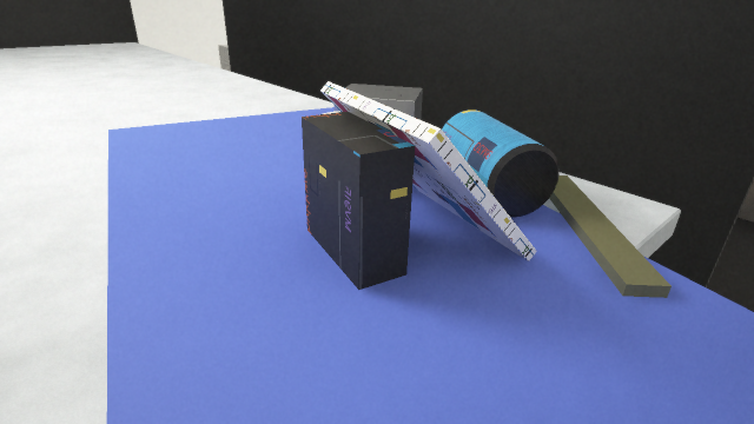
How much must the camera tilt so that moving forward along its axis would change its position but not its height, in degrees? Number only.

27

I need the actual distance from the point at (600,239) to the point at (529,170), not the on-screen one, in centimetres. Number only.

7.5

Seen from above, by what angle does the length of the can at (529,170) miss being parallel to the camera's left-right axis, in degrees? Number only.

76

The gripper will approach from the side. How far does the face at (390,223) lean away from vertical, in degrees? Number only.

0

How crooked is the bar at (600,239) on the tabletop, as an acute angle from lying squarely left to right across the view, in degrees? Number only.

88

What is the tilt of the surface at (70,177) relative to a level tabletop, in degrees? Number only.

0

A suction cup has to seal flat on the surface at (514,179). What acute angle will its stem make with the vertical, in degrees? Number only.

90

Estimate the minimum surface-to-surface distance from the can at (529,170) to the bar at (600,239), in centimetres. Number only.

1.5

